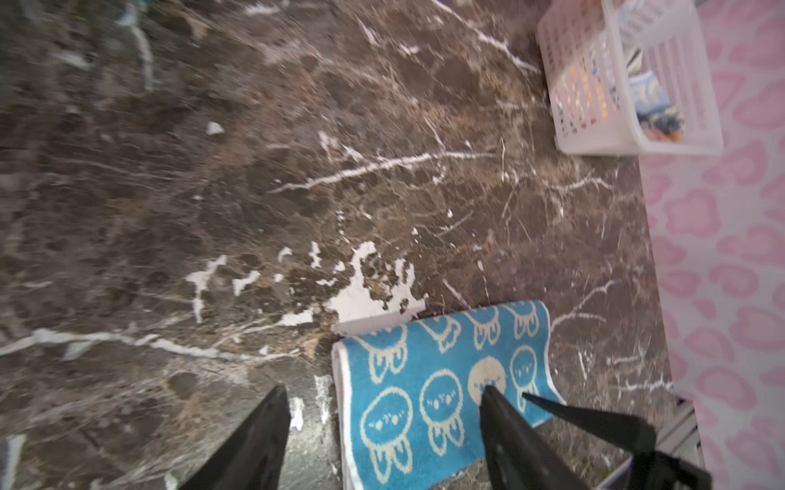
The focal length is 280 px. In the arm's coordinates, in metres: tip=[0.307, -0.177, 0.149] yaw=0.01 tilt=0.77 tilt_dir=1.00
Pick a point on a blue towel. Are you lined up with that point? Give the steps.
Blue towel: pixel (412, 373)
Where the gripper would land if lowered vertically: (293, 339)
Error right in the picture ≈ 0.101 m
Error up in the picture ≈ -0.034 m
Picture right, in the arm's axes = (cos(yaw), sin(yaw)) = (cos(0.01), sin(0.01)) = (1.000, 0.010)
Picture up, in the arm's axes = (-sin(yaw), cos(yaw)) = (-0.010, 1.000)
Move = error right × picture right + error up × picture up = 0.101 × (1.000, 0.010) + (-0.034) × (-0.010, 1.000) = (0.101, -0.033) m
Target = tip + move = (0.307, -0.177) + (0.101, -0.033) = (0.408, -0.210) m
Distance to move = √(0.101² + (-0.033)²) = 0.106 m
Lined up (within 0.02 m)? 0.106 ≥ 0.02, so no
